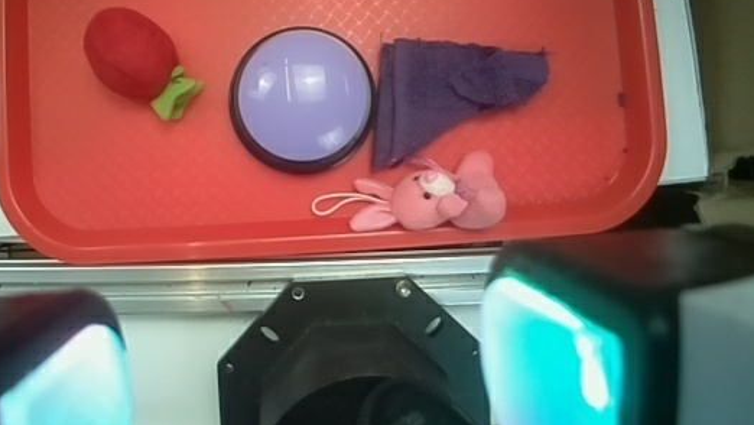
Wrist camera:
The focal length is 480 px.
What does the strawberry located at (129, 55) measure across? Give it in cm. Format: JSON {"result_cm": 4.4}
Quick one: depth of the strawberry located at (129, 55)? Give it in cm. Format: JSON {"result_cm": 25.6}
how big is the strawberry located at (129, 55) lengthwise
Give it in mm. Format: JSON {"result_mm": 69}
